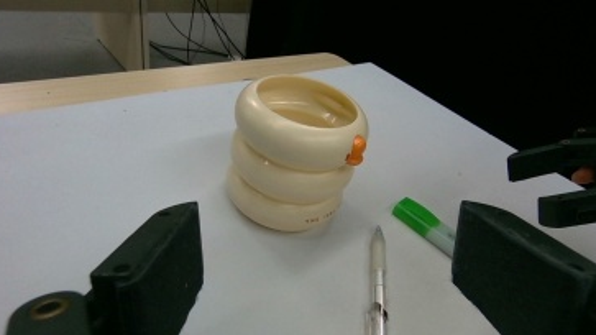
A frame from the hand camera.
In reality, the cream pen holder is 97 millimeters wide.
Relative to the camera, the cream pen holder sits at a depth of 237 millimeters.
